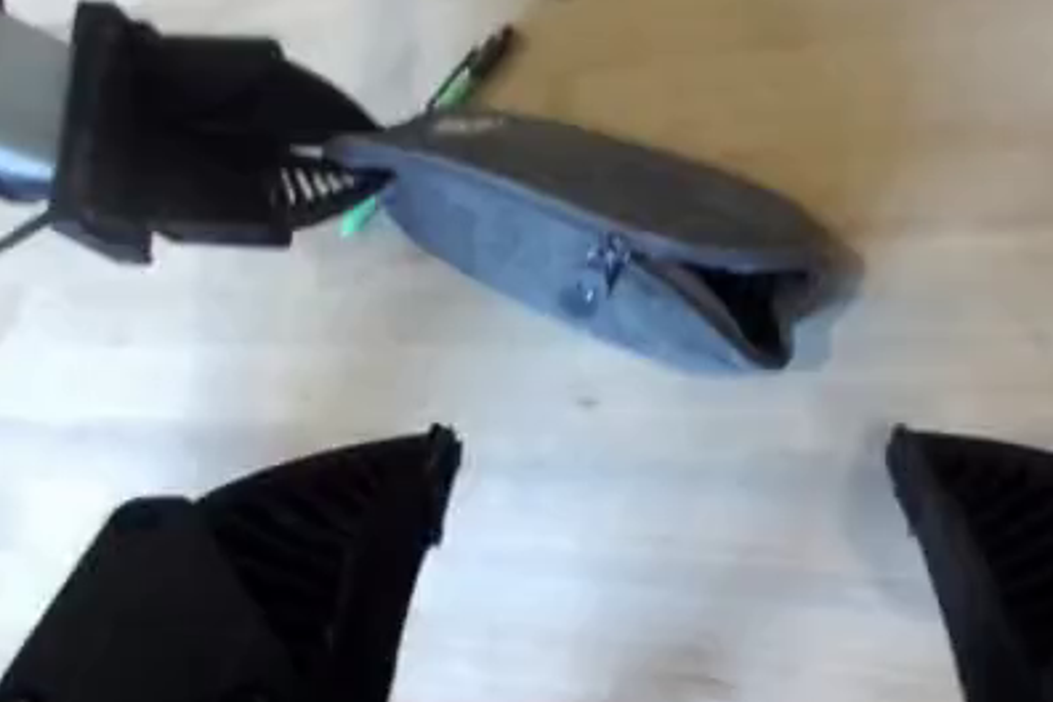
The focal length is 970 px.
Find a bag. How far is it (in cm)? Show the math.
Position in the image: (573, 195)
Edges: (355, 136), (829, 318)
Apparent span = sqrt((829 - 355)**2 + (318 - 136)**2) = 508 px
Actual span ~ 21.6 cm
Distance from the camera = focal length * actual span / apparent span = 970 * 21.6 / 508 = 41.2 cm
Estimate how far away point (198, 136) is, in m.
0.408
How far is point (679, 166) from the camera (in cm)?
42.0
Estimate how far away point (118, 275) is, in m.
0.631
